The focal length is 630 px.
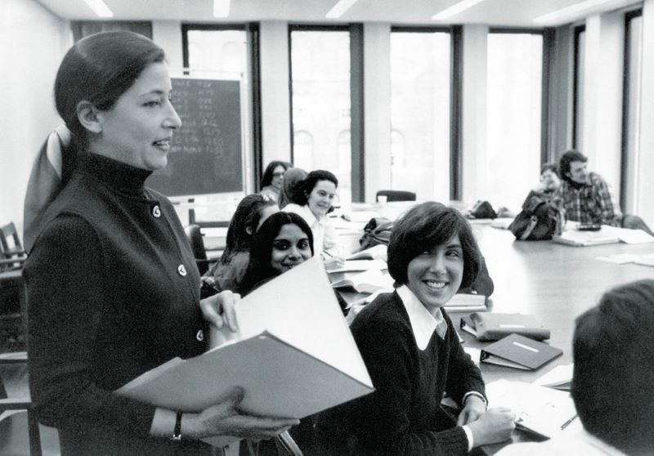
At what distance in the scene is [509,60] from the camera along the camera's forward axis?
870 centimetres

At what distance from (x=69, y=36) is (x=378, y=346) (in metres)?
7.53

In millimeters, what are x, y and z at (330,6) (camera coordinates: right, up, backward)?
(41, 2451, -6914)

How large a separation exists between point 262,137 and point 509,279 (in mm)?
5483

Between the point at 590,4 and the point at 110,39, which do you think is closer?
the point at 110,39

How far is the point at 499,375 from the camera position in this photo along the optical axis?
1.81 meters

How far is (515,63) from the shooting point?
8734 mm

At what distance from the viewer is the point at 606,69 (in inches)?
303

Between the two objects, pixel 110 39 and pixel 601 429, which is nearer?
pixel 601 429

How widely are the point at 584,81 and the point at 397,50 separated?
95.7 inches

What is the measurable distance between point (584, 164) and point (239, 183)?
132 inches

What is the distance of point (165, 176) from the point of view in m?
5.88

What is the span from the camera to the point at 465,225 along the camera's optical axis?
1682 millimetres

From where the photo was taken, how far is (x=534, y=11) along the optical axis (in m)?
7.40

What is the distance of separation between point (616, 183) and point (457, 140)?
6.89ft

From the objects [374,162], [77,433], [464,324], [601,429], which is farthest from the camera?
[374,162]

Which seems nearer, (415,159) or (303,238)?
(303,238)

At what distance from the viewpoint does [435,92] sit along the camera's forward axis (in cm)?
856

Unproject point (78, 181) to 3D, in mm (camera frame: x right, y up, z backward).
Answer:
(-413, 78, -1038)

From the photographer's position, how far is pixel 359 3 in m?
6.82

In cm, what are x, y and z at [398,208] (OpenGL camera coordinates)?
(70, 19, -613)

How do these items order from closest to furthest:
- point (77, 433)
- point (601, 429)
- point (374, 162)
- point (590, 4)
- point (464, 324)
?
point (601, 429) < point (77, 433) < point (464, 324) < point (590, 4) < point (374, 162)

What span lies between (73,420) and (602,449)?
2.47 feet
